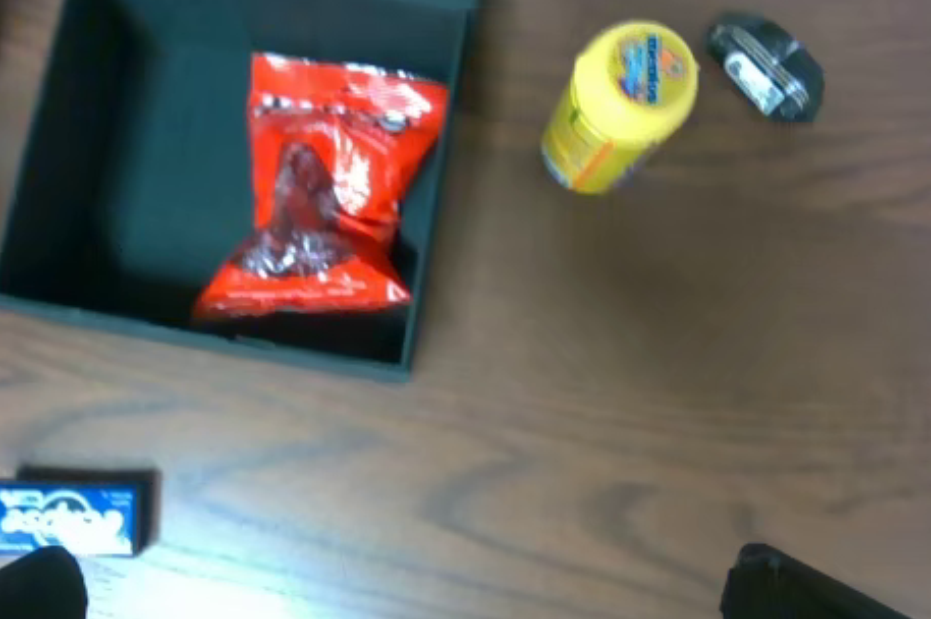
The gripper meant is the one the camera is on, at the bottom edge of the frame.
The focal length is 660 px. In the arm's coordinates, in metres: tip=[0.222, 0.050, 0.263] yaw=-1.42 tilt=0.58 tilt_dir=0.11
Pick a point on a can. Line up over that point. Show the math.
Can: pixel (624, 106)
Where the gripper would land: (388, 492)
Offset right in the picture ≈ 0.106 m
Offset up in the picture ≈ 0.177 m
Picture right, in the arm's axes = (cos(yaw), sin(yaw)) = (cos(-1.42), sin(-1.42)) = (0.150, -0.989)
Picture up, in the arm's axes = (-sin(yaw), cos(yaw)) = (0.989, 0.150)
Move = offset right × picture right + offset up × picture up = 0.106 × (0.150, -0.989) + 0.177 × (0.989, 0.150) = (0.191, -0.078) m
New position = tip + move = (0.222, 0.050) + (0.191, -0.078) = (0.413, -0.028) m
Length of the move = √(0.191² + (-0.078)²) = 0.206 m
Lined up before moving (within 0.02 m)? 0.206 ≥ 0.02, so no
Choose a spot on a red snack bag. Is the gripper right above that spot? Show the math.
Red snack bag: pixel (349, 121)
Where the gripper would land: (388, 492)
Offset right in the picture ≈ -0.022 m
Offset up in the picture ≈ 0.194 m
Picture right, in the arm's axes = (cos(yaw), sin(yaw)) = (cos(-1.42), sin(-1.42)) = (0.150, -0.989)
Picture up, in the arm's axes = (-sin(yaw), cos(yaw)) = (0.989, 0.150)
Move = offset right × picture right + offset up × picture up = -0.022 × (0.150, -0.989) + 0.194 × (0.989, 0.150) = (0.189, 0.051) m
New position = tip + move = (0.222, 0.050) + (0.189, 0.051) = (0.411, 0.101) m
Length of the move = √(0.189² + 0.051²) = 0.196 m
Lined up (within 0.02 m)? 0.196 ≥ 0.02, so no
